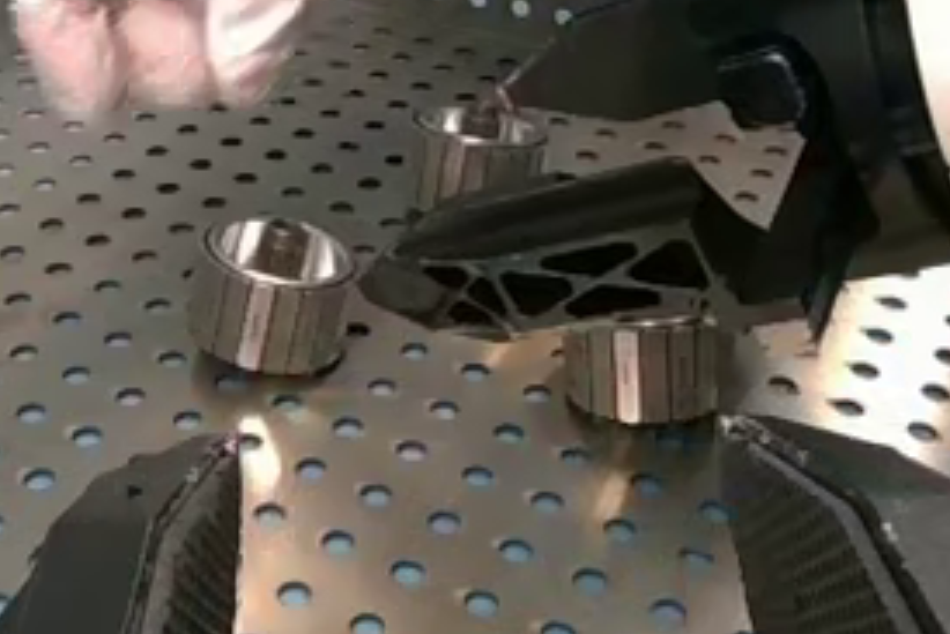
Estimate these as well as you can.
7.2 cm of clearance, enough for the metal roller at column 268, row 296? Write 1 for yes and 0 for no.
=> 1
